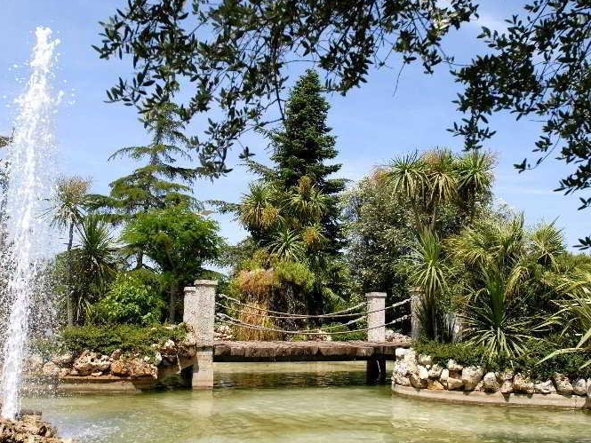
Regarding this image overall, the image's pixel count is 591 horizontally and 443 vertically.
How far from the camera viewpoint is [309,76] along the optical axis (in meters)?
24.8

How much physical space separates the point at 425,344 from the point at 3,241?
1086 centimetres

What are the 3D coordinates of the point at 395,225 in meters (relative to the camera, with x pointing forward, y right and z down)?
(23.32, 3.93, 0.14)

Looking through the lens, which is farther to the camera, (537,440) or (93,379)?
(93,379)

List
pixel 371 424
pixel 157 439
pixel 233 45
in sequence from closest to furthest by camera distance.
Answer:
pixel 233 45, pixel 157 439, pixel 371 424

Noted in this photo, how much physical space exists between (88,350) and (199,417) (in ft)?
13.4

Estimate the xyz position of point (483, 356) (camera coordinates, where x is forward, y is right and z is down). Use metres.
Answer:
(11.59, 3.65, 2.63)

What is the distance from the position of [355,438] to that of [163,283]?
12.9m

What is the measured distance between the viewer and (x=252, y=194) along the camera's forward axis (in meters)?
21.2

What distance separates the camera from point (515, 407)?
11147mm

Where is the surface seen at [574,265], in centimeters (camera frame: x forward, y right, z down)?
(1316, 616, 98)

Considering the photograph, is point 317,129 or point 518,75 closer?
point 518,75

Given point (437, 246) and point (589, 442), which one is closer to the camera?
point (589, 442)

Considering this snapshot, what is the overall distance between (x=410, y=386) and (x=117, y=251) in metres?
11.2

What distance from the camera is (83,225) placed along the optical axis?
17.9 meters

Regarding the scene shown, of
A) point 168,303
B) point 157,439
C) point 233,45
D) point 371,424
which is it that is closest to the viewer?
point 233,45

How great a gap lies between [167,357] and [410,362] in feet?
17.0

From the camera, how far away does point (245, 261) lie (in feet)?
66.7

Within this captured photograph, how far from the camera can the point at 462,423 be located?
9274 millimetres

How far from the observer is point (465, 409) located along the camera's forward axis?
10775 millimetres

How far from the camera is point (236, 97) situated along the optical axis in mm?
4090

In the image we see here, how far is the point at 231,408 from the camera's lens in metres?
10.5

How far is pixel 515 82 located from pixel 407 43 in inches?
32.7
